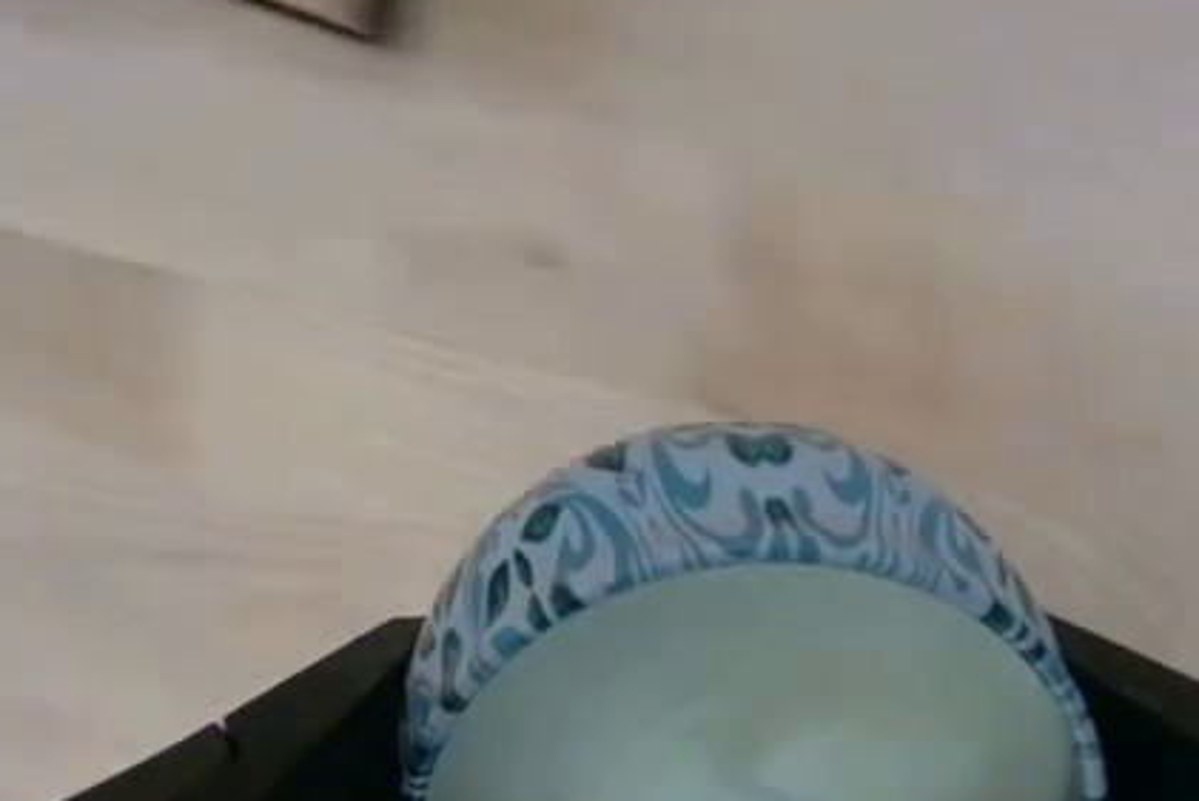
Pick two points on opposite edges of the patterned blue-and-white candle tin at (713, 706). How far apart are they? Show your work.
Real size ≈ 5.7 cm
Opposite edges: (405, 706), (1083, 706)
Size in the image = 1083 - 405 = 678 px
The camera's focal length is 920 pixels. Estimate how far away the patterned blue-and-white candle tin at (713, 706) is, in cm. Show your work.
Depth = focal length × real size / size in the image = 920 × 5.7 / 678 = 7.7 cm
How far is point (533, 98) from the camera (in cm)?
17.2
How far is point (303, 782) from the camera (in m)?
0.07
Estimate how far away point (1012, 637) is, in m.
0.07
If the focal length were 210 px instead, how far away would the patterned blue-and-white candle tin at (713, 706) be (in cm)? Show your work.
Depth = focal length × real size / size in the image = 210 × 5.7 / 678 = 1.8 cm
